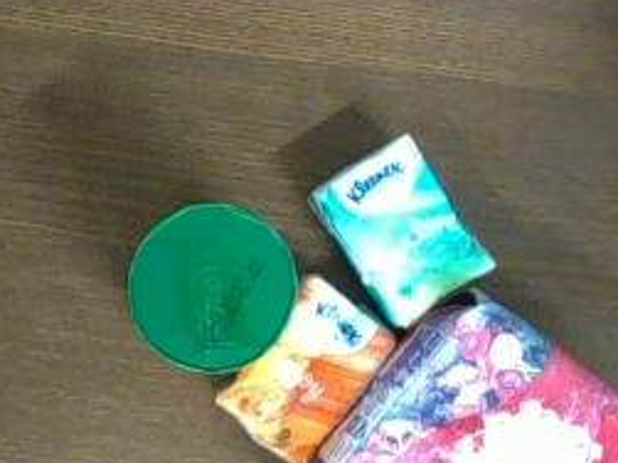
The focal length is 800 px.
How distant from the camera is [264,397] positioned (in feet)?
1.184

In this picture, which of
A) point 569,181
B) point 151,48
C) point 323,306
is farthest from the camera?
point 569,181

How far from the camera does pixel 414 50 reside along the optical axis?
417 mm

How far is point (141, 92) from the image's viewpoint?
394mm

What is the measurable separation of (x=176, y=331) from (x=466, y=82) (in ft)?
0.668

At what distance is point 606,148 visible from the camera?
0.427 m

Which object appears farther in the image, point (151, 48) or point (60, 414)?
point (151, 48)

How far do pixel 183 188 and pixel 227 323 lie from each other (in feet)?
0.352

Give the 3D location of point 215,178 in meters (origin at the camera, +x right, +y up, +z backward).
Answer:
(-0.047, 0.026, -0.395)

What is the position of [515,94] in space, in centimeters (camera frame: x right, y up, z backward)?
(9.7, 6.6, -42.3)

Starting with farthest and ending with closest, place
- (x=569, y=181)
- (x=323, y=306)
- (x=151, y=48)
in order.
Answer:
(x=569, y=181) > (x=151, y=48) > (x=323, y=306)

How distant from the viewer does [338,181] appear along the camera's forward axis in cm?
37.7

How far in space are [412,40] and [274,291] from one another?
17.0 centimetres

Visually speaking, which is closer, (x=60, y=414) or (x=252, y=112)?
(x=60, y=414)

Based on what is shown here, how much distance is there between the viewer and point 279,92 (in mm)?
405

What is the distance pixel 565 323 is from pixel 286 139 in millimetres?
162

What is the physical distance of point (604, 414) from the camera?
0.352 metres

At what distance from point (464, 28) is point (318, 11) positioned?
0.072 metres

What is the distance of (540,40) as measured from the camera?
42.8 centimetres

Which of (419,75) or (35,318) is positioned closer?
(35,318)

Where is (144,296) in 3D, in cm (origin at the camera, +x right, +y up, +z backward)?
(-6.4, -2.5, -30.3)

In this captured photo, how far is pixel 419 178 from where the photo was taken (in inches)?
14.96

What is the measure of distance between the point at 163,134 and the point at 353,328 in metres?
0.131
